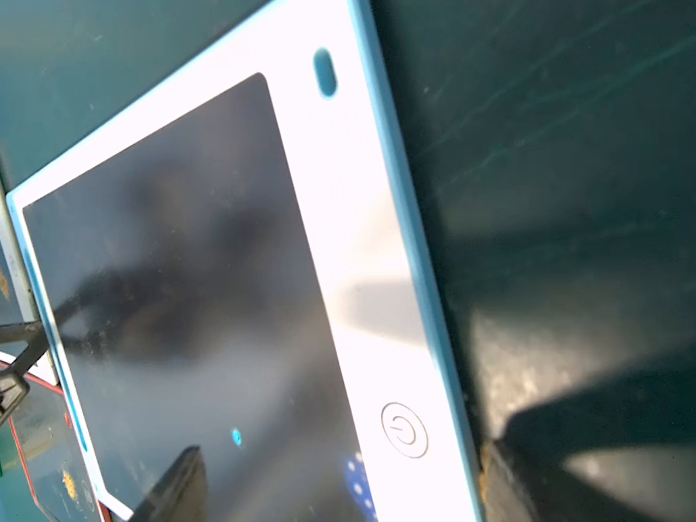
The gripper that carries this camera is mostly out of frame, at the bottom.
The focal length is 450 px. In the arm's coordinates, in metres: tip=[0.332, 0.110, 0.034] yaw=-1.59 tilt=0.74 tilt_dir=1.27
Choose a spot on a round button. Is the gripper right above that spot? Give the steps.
Round button: pixel (403, 429)
Spot straight below the gripper: (390, 433)
Gap right in the picture ≈ 0.003 m
Gap up in the picture ≈ 0.002 m
Picture right, in the arm's axes = (cos(yaw), sin(yaw)) = (cos(-1.59), sin(-1.59)) = (-0.019, -1.000)
Picture up, in the arm's axes = (-sin(yaw), cos(yaw)) = (1.000, -0.019)
Move = gap right · picture right + gap up · picture up = 0.003 · (-0.019, -1.000) + 0.002 · (1.000, -0.019) = (0.002, -0.003) m
New position = tip + move = (0.332, 0.110) + (0.002, -0.003) = (0.334, 0.107) m
Length of the move = √(0.002² + (-0.003)²) = 0.004 m
Lined up (within 0.02 m)? 0.004 < 0.02, so yes
